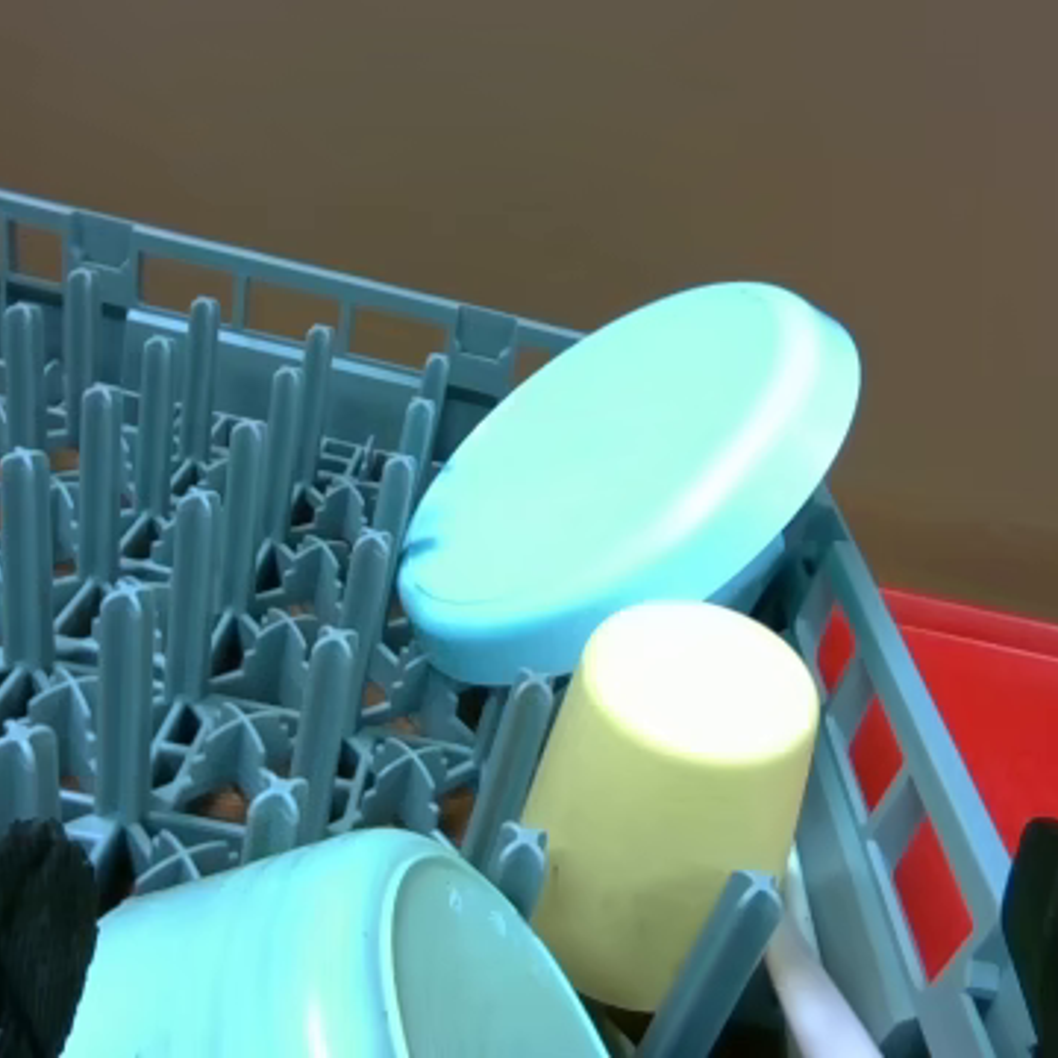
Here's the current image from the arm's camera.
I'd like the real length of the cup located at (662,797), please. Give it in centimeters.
10.2 cm.
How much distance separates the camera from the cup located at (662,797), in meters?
Depth: 0.221 m.
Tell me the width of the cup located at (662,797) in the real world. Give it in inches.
About 2.5 in across.
